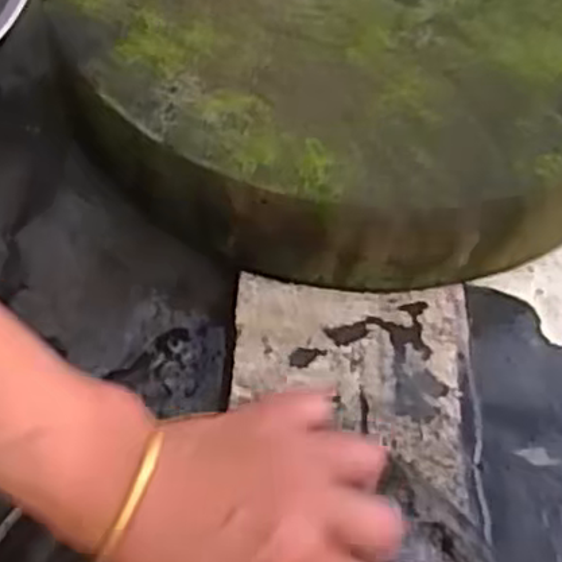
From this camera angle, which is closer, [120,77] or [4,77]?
[120,77]

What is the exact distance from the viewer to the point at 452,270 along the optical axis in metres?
0.578

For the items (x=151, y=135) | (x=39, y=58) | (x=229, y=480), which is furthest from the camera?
(x=39, y=58)

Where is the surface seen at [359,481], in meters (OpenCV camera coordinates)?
(0.031, 0.080, 0.369)

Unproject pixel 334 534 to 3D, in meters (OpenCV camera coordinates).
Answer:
(0.020, 0.098, 0.355)

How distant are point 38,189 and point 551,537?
41.3 centimetres

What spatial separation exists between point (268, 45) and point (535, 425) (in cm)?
29.6

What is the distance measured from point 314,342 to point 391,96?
0.546 feet

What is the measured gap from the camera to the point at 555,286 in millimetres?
608

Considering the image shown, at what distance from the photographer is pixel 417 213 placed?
520mm

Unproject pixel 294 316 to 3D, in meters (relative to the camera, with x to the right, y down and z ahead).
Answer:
(0.008, 0.022, 0.580)

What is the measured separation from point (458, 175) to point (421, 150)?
0.094 ft

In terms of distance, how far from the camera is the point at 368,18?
0.609m

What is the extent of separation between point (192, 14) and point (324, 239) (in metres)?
0.191

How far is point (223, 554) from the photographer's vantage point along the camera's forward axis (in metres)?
0.335

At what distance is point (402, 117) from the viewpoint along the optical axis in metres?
0.555

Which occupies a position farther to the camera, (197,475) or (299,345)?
(299,345)

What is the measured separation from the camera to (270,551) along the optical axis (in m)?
0.337

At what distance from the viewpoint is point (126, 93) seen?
541 millimetres

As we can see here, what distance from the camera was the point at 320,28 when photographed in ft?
1.965

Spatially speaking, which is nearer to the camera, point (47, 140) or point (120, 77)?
point (120, 77)

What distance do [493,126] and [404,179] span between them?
76 millimetres

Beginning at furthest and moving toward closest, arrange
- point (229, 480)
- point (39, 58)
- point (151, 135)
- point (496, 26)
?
point (39, 58) > point (496, 26) > point (151, 135) > point (229, 480)
